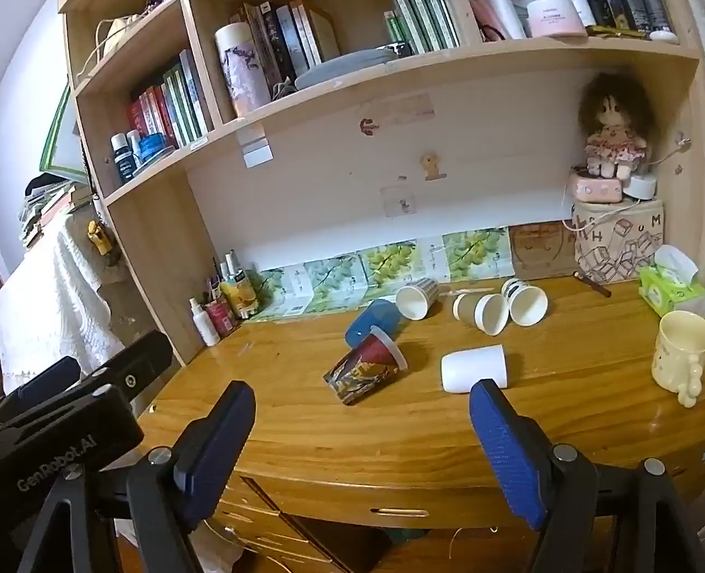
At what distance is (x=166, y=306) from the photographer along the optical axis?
745 millimetres

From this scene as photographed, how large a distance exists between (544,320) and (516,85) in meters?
0.48

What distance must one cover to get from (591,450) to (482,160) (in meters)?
0.58

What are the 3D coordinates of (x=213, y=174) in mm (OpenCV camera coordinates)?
(-375, -303, 827)

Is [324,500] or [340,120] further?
[340,120]

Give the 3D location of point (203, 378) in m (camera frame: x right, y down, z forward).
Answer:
(-0.338, 0.205, 0.696)

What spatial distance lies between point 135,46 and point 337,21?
0.42 meters

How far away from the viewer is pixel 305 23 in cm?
46.7

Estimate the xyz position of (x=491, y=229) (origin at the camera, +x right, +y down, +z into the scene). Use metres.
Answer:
(0.312, -0.130, 0.712)

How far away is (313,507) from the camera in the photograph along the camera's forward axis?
0.46 metres

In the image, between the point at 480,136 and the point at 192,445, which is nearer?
the point at 192,445

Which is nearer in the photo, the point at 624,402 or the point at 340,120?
the point at 624,402

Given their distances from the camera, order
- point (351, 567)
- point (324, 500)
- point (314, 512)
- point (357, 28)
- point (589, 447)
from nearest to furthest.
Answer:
1. point (589, 447)
2. point (324, 500)
3. point (314, 512)
4. point (357, 28)
5. point (351, 567)

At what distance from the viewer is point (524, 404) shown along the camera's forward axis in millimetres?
393

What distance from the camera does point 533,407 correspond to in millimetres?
383

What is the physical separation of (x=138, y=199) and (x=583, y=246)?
3.299 feet

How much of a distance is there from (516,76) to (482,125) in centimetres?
13.7

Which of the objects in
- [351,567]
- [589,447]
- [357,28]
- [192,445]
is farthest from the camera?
[351,567]

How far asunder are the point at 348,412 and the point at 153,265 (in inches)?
22.83

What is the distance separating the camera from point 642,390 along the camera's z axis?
12.51 inches

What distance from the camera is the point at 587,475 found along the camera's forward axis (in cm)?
5.9

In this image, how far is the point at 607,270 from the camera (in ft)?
1.75

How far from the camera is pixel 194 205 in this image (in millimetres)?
873
